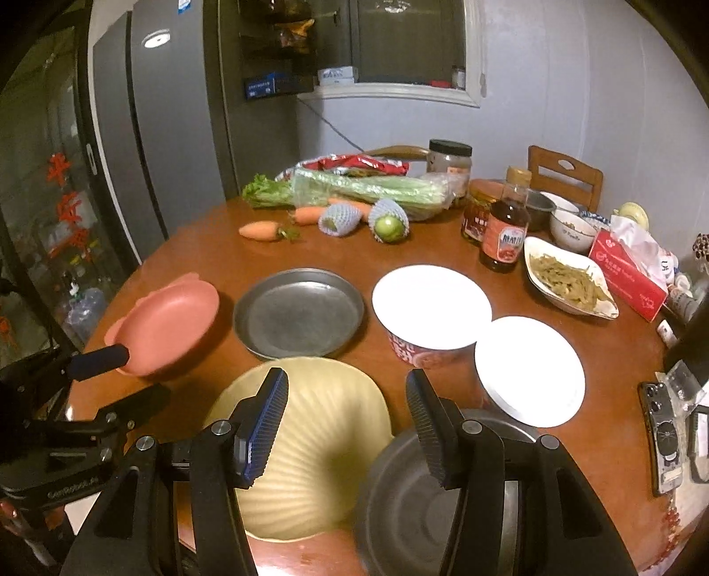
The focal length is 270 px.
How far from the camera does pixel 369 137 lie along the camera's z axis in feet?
4.016

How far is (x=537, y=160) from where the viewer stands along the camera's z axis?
84.8cm

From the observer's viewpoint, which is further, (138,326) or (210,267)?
(210,267)

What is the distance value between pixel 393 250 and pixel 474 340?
0.232 metres

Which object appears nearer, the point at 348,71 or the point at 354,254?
the point at 354,254

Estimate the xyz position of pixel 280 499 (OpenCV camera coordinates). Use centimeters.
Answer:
(-4.9, 13.9, 15.2)

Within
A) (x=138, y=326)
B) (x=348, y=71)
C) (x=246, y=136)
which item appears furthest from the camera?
(x=348, y=71)

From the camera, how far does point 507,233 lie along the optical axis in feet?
1.027

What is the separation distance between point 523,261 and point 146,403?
49.1cm

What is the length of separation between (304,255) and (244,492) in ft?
1.047

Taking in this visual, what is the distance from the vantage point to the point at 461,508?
0.152ft

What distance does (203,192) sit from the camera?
885mm

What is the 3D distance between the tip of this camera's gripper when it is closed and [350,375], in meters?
0.087

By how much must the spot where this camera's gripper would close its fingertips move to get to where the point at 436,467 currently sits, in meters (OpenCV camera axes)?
(0.025, 0.013, -0.060)

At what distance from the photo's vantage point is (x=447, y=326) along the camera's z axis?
0.222 metres

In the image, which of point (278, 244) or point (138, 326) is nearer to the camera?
point (138, 326)

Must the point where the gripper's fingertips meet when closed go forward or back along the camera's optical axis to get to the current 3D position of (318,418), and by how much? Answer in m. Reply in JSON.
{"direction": "forward", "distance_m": 0.074}

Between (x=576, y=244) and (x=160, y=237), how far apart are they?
5.293 ft

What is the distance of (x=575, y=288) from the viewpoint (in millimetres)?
295

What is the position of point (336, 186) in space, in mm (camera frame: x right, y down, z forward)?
(-24, -199, 440)

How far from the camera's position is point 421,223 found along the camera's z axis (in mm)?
467

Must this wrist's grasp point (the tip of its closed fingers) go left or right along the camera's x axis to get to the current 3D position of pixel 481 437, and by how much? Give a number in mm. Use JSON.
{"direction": "right", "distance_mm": 39}

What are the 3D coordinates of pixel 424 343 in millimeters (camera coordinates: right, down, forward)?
(57, 31, 202)

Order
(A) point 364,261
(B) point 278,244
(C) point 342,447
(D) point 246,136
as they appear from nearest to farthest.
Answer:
1. (C) point 342,447
2. (A) point 364,261
3. (B) point 278,244
4. (D) point 246,136

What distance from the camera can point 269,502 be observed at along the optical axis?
148mm

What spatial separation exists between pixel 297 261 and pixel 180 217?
3.183ft

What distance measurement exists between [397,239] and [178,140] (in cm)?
94.8
